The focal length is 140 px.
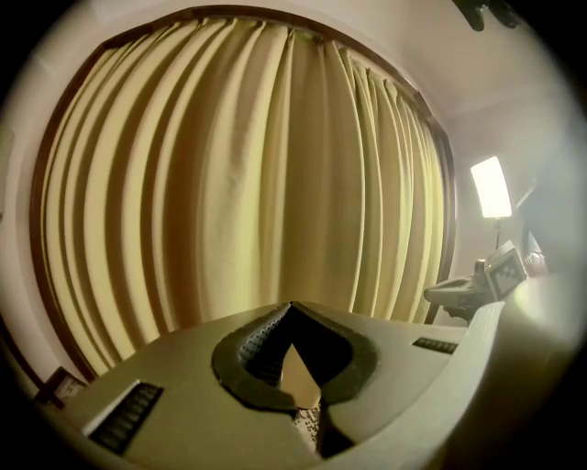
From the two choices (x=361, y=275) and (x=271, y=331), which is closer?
(x=271, y=331)

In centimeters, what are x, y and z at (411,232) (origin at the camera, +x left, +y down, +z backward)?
(-77.0, 0.2, -72.5)

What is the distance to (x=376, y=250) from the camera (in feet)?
1.752

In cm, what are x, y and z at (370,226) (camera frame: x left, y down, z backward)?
(-32.4, -2.5, -52.5)

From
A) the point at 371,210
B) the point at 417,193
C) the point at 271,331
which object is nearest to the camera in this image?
the point at 271,331

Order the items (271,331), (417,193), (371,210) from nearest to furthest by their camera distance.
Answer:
1. (271,331)
2. (371,210)
3. (417,193)

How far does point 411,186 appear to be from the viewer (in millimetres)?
644

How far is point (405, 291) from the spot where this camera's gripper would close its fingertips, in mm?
1070

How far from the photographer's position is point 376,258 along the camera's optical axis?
0.536 metres

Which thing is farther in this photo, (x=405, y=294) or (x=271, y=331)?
(x=405, y=294)

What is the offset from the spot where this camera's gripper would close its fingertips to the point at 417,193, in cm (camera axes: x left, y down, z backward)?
(-82.5, -31.2, -59.6)

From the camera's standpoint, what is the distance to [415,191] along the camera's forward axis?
0.707 m

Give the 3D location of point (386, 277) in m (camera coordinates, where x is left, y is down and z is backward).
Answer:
(-0.521, 0.248, -0.650)

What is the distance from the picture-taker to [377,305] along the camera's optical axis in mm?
668

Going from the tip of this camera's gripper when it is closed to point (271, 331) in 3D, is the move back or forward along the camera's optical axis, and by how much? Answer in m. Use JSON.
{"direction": "back", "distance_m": 0.033}

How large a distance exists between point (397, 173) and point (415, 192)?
282 mm

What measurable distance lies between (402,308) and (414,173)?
3.100ft

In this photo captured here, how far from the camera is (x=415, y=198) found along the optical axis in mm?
710

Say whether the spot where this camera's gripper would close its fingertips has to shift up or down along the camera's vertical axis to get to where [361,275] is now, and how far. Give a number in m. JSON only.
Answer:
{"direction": "down", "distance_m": 0.132}

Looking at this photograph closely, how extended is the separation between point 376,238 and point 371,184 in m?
0.230

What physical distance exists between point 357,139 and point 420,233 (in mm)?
767

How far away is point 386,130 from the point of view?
58.6 centimetres

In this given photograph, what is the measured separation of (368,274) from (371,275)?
0.065 feet

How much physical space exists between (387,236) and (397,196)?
21.4 centimetres

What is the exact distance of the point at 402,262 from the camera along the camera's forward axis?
646 mm

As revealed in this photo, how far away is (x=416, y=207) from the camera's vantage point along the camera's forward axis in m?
0.712
